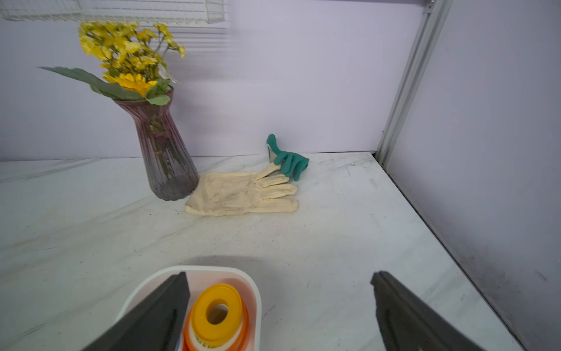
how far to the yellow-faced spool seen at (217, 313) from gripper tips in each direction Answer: 0.074 m left, 0.166 m down, 0.081 m forward
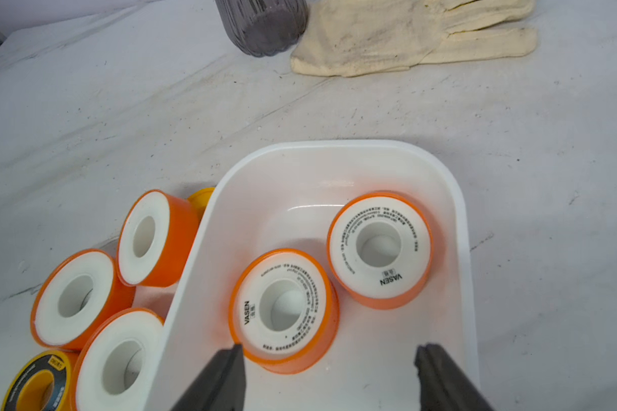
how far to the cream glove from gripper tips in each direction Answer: 0.074 m right, 0.054 m up, 0.332 m forward
